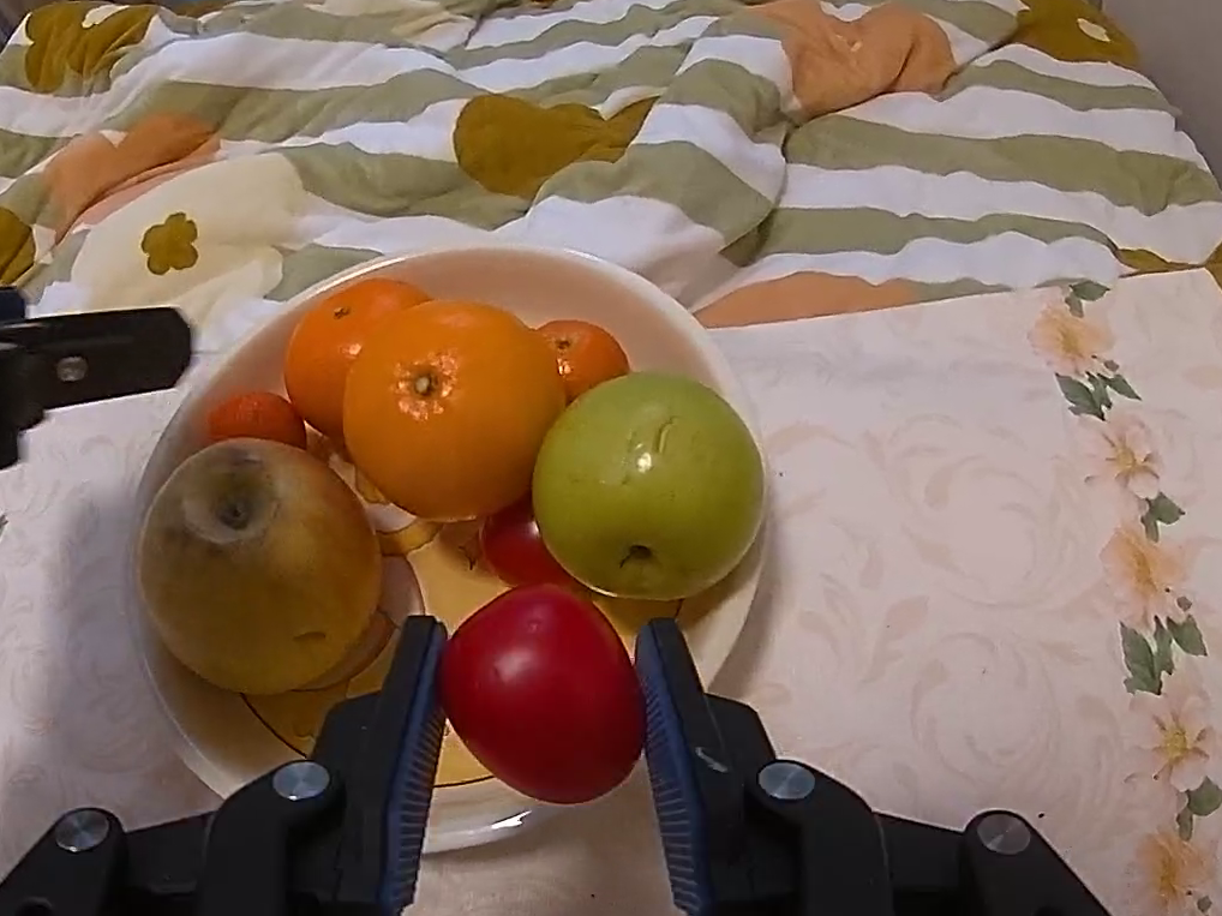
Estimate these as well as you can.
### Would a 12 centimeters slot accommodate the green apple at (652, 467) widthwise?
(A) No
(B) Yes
B

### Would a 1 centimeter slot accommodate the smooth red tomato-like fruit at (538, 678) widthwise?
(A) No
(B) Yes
A

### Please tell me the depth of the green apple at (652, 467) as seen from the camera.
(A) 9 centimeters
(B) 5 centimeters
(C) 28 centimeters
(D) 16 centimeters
D

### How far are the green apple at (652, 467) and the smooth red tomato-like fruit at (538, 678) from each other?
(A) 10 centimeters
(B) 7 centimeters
B

